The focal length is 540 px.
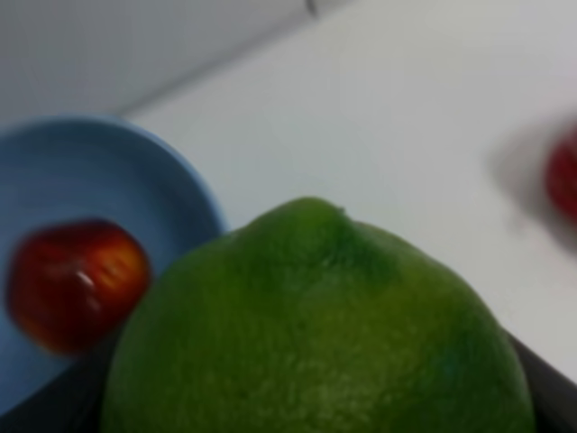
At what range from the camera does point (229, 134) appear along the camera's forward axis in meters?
0.35

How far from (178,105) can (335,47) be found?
0.367ft

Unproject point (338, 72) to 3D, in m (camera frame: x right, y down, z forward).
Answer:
(0.034, -0.096, 0.355)

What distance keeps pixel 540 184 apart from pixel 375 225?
9.6 centimetres

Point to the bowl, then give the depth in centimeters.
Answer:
[118,180], 31.9 centimeters

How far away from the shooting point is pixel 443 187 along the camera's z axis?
1.060ft

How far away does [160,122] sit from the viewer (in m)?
0.36

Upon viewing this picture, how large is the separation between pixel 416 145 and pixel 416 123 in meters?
0.01

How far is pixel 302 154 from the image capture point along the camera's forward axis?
0.34m

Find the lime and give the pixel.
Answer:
[315,326]

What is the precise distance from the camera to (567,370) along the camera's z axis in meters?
0.10

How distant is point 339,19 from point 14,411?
1.082ft

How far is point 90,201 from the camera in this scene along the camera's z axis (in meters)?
0.33

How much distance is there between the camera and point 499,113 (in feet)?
1.07

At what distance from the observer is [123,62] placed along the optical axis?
34.1 cm

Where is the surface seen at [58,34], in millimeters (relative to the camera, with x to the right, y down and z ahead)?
(-126, -102, 303)

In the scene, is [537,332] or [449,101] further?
[449,101]

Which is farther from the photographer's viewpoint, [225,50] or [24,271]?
[225,50]
